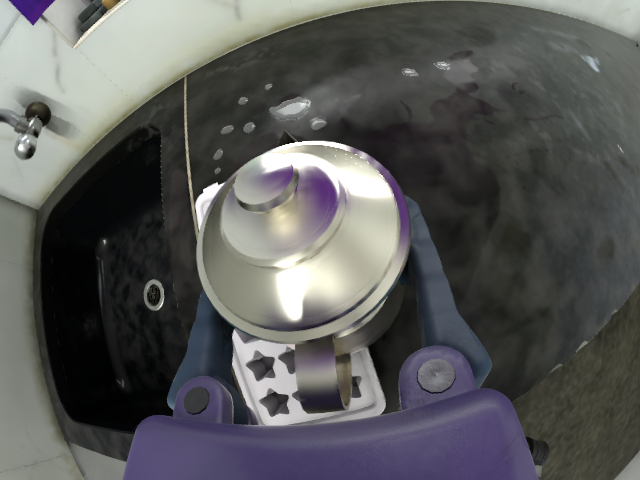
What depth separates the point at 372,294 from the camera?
0.235 ft

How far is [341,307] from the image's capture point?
2.74 inches

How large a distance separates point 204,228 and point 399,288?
0.098 meters

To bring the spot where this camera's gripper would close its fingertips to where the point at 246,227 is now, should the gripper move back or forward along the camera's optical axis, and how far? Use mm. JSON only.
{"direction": "back", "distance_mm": 64}

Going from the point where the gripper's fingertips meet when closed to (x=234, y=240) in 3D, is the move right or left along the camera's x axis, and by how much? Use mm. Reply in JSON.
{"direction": "left", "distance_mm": 22}

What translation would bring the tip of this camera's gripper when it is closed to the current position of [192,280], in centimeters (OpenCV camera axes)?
(-13.3, 4.3, 11.0)

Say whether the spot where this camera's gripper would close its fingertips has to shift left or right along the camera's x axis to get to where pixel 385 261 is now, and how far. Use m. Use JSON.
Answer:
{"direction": "right", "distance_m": 0.022}

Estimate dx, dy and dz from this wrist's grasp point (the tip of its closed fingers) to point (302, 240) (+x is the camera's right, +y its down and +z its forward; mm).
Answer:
(-2, 0, -69)

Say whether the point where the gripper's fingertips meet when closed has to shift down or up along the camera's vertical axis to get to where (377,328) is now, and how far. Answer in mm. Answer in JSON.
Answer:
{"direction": "down", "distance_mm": 45}

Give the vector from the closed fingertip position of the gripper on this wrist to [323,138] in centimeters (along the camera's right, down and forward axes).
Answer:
(0.7, -10.8, 12.2)

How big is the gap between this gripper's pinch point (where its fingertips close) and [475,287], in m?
0.164

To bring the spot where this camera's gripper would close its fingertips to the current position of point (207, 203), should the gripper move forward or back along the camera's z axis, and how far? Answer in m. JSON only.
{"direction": "forward", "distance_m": 0.101}

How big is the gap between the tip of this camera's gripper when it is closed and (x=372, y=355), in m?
0.130

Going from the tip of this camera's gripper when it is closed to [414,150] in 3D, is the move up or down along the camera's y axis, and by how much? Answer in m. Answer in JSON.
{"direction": "up", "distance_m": 0.092}

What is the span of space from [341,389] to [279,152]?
103mm

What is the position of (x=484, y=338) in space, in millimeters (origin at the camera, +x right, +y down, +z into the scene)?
(151, 90, 187)

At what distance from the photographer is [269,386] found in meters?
0.188

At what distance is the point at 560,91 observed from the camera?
222mm

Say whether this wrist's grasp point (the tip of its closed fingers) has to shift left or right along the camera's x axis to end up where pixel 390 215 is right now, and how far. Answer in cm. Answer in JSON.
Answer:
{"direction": "right", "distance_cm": 2.5}

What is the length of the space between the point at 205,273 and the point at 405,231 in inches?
2.80
